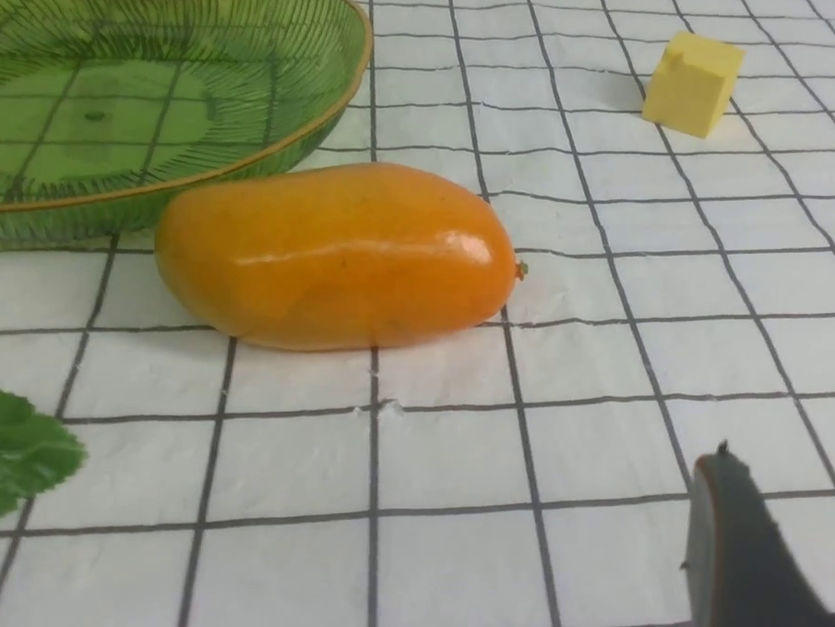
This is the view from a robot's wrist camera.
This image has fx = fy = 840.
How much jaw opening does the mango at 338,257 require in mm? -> Width-wise, the mango at 338,257 comes in at 61 mm.
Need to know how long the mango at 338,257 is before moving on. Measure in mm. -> The length of the mango at 338,257 is about 114 mm.
